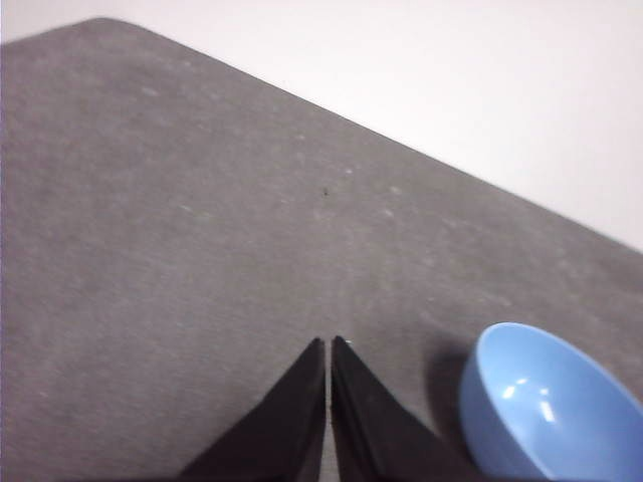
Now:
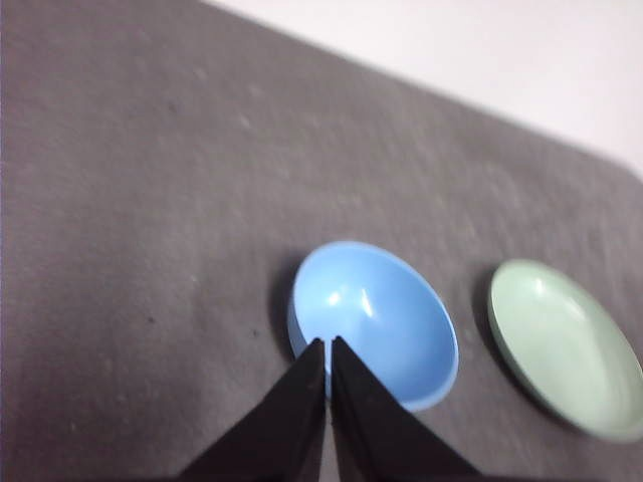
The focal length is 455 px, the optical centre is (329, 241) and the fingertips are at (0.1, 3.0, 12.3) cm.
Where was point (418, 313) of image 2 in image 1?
[617, 425]
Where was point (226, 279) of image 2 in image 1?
[381, 349]
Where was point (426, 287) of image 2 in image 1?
[622, 392]
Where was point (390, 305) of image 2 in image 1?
[577, 412]
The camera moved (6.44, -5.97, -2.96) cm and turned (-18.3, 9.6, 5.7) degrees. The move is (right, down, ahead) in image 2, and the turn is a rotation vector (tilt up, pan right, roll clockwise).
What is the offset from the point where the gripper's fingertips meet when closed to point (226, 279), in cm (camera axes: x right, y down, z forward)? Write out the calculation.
In image 1: (381, 349)
Lens distortion: small
Corrected for the turn = (381, 349) rotated by (18.3, -9.6, -5.7) degrees = (307, 200)
Parallax in x = 307 - 226 = 81 px
Pixels from centre = 307 - 329 = -22 px
Depth = (focal length · move right - pixels from centre · move ahead) / parallax = (455 · 6.44 - (-22) · (-2.96)) / 81 = (2930.2 - 65.12) / 81 = 2865.08 / 81 = 35.4 cm
Right of the camera = (x - centre x) · depth / focal length = (226 - 329) · 35.4 / 455 = -8.0 cm
Down from the camera = (y - centre y) · depth / focal length = (279 - 241) · 35.4 / 455 = 3.0 cm
From the fingertips = (right, down, depth) - fingertips = (-8.0, 3.0, 35.4) - (0.1, 3.0, 12.3) = (-8.1, 0.0, 23.1) cm
Between the fingers? no
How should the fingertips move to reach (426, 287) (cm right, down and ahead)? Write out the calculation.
In image 1: (622, 392)
Lens distortion: small
Corrected for the turn = (622, 392) rotated by (18.3, -9.6, -5.7) degrees = (519, 213)
Parallax in x = 519 - 426 = 93 px
Pixels from centre = 519 - 329 = 190 px
Depth = (focal length · move right - pixels from centre · move ahead) / parallax = (455 · 6.44 - 190 · (-2.96)) / 93 = (2930.2 - (-562.4)) / 93 = 3492.6 / 93 = 37.6 cm
Right of the camera = (x - centre x) · depth / focal length = (426 - 329) · 37.6 / 455 = 8.0 cm
Down from the camera = (y - centre y) · depth / focal length = (287 - 241) · 37.6 / 455 = 3.8 cm
From the fingertips = (right, down, depth) - fingertips = (8.0, 3.8, 37.6) - (0.1, 3.0, 12.3) = (7.9, 0.8, 25.3) cm
Between the fingers? no
